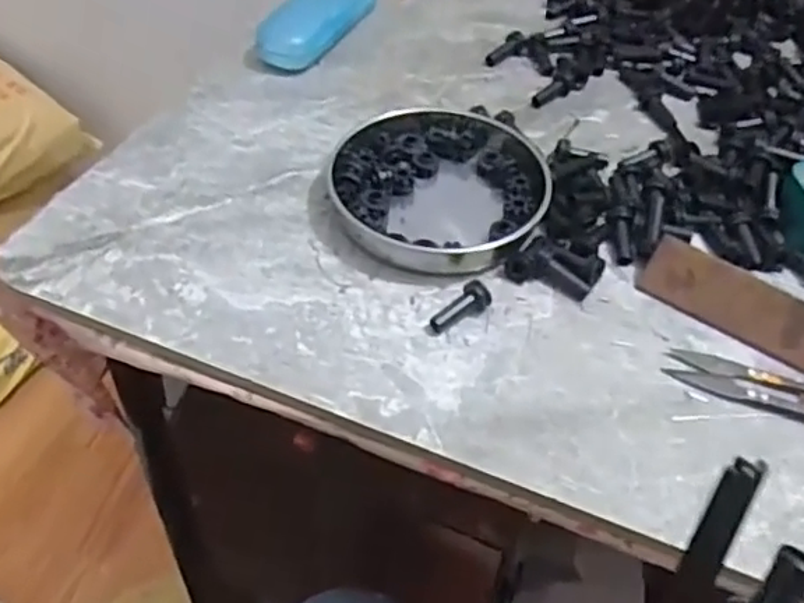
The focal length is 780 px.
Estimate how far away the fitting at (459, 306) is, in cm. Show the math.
Endpoints: (434, 333), (485, 285)
Real size ~ 4.0 cm
Apparent size = sqrt((485 - 434)**2 + (333 - 285)**2) = 70 px
Depth = focal length * real size / apparent size = 780 * 4.0 / 70 = 44.6 cm
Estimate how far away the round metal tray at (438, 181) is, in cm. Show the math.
Endpoints: (327, 191), (552, 191)
Real size ~ 14.7 cm
Apparent size = 552 - 327 = 225 px
Depth = focal length * real size / apparent size = 780 * 14.7 / 225 = 51.0 cm
